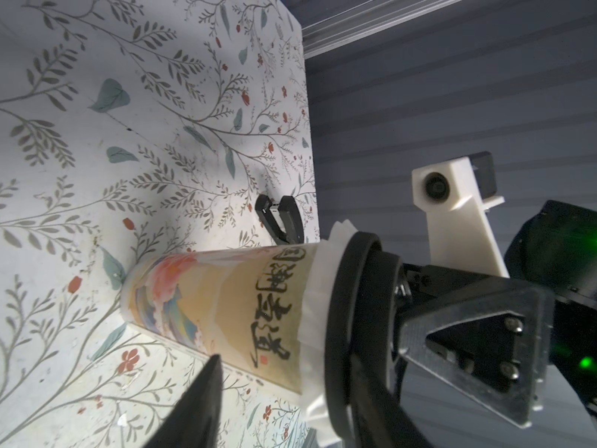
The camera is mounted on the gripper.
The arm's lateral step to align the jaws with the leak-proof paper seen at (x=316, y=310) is 0.5 inches right.
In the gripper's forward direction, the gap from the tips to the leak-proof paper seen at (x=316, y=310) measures 0.4 inches.
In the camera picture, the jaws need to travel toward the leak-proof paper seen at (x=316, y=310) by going up.
